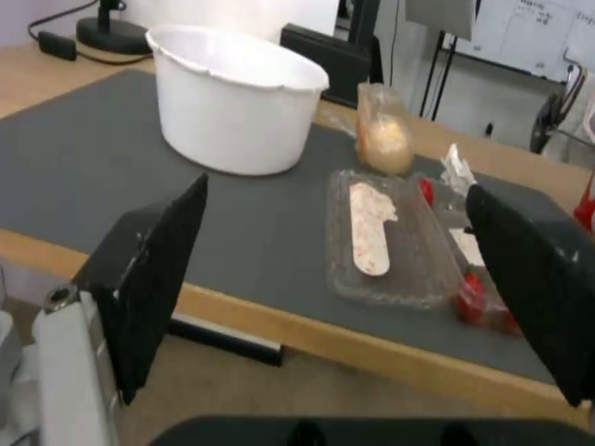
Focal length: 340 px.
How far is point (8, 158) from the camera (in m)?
0.320
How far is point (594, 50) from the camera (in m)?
2.900
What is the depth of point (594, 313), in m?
0.073
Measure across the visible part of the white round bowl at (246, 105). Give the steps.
Physical size ≈ 18.0 cm
Edges: (157, 83), (310, 122)
Size in the image = √((310 − 157)² + (122 − 83)²) = 158 px
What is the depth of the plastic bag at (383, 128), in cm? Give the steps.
Physical size ≈ 7.8 cm
Edges: (356, 128), (408, 129)
Size in the image = √((408 − 356)² + (129 − 128)²) = 52 px
Depth = focal length × physical size / size in the image = 340 × 7.8 / 52 = 51.0 cm
